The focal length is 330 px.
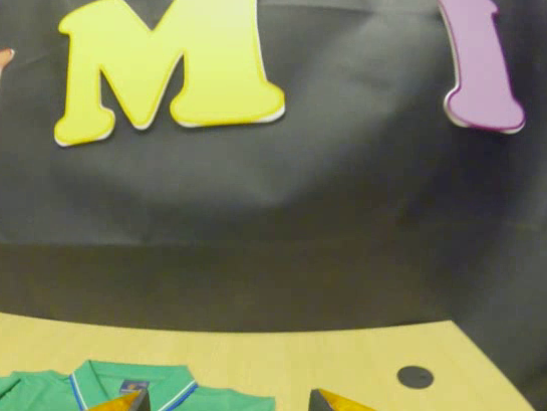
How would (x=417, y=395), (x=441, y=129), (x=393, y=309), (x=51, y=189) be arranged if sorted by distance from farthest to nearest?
1. (x=393, y=309)
2. (x=51, y=189)
3. (x=441, y=129)
4. (x=417, y=395)

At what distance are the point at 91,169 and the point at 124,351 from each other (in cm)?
32.0

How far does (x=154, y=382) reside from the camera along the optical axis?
0.335m

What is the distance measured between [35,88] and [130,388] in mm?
557

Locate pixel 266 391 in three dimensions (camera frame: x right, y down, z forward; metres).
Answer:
(-0.002, 0.262, 0.343)

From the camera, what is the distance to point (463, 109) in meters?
0.360

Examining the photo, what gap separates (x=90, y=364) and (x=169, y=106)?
1.398ft

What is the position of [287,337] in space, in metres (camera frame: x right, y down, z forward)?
(0.027, 0.235, 0.473)

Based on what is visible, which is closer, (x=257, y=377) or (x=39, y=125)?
(x=257, y=377)

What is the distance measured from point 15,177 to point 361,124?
1.763 ft

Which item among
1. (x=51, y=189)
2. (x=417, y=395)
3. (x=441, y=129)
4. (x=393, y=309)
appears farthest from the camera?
(x=393, y=309)

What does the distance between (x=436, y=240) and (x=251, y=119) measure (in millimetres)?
318

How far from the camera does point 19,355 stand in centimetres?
34.3

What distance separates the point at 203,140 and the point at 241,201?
105 millimetres

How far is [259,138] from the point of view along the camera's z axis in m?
0.405

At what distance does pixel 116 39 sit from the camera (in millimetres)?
400

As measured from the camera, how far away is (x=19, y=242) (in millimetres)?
418

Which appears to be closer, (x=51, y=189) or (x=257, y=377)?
(x=257, y=377)

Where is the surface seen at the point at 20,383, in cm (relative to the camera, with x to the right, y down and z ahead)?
(-34.3, 26.2, 27.0)

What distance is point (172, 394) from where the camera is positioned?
31.5cm

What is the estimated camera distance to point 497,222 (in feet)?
1.340

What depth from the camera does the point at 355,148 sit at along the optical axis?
1.300 ft
